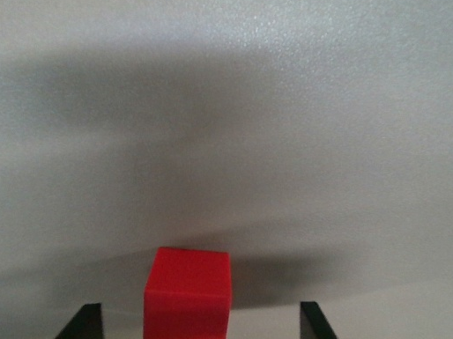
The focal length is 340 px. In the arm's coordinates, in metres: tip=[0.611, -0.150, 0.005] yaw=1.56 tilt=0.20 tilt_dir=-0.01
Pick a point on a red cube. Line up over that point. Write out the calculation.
Red cube: pixel (187, 303)
Where the gripper would land: (201, 309)
Offset right in the picture ~ -0.004 m
Offset up in the picture ~ 0.019 m
Picture right, in the arm's axes = (cos(yaw), sin(yaw)) = (cos(1.56), sin(1.56)) = (0.011, 1.000)
Picture up, in the arm's axes = (-sin(yaw), cos(yaw)) = (-1.000, 0.011)
Move = offset right * picture right + offset up * picture up = -0.004 * (0.011, 1.000) + 0.019 * (-1.000, 0.011) = (-0.019, -0.004) m
Target = tip + move = (0.611, -0.150) + (-0.019, -0.004) = (0.592, -0.154) m
Distance to move = sqrt((-0.019)**2 + (-0.004)**2) = 0.019 m
Lined up already (within 0.02 m)? 0.019 < 0.02, so yes
